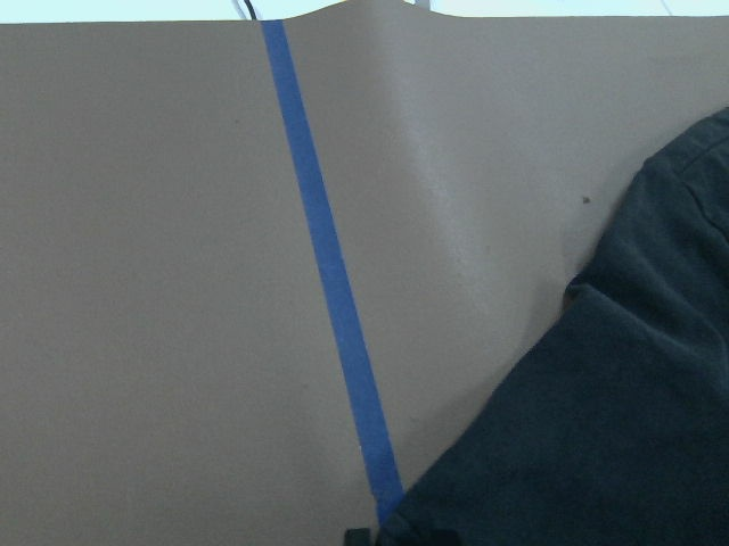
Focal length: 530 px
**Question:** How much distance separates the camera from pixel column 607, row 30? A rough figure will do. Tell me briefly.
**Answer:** 30 centimeters from the camera.

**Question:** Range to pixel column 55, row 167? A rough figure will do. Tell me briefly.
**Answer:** About 20 centimeters from the camera.

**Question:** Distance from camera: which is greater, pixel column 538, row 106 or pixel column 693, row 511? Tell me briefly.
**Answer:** It's pixel column 538, row 106.

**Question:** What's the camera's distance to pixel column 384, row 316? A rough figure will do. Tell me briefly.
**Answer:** Looks like 19 centimeters.

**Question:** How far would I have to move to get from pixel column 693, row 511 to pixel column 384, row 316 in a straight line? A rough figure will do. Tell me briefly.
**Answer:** The distance is about 13 centimeters.

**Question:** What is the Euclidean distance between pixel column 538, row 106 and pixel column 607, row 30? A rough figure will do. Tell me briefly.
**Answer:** Straight line: 8 centimeters.

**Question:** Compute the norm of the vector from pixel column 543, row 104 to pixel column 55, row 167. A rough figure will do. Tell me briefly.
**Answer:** Straight line: 22 centimeters.

